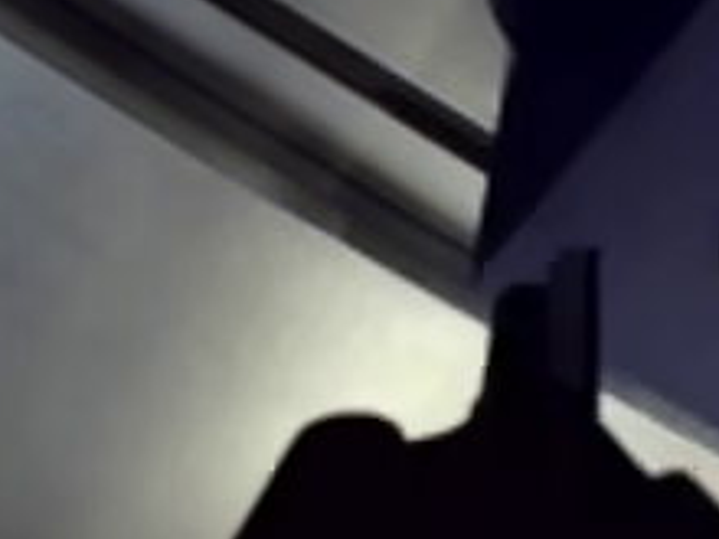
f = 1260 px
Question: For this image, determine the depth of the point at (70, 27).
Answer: Roughly 272 mm

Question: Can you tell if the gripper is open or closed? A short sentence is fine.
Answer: I can't tell for sure, because the gripper shows only as a dark silhouette.

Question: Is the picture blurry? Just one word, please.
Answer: Yes

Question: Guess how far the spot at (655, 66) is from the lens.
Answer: Roughly 179 mm

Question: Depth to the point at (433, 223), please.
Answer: Roughly 288 mm

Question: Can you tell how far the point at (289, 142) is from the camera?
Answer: Roughly 283 mm

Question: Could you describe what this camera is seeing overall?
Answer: It's a dim, blurry view with a black silhouette, probably the gripper, rising from the bottom edge. Behind it is a pale greyish surface crossed by dark diagonal bands. The right side is taken up by a large dark navy shape with a lighter bluish area below it.

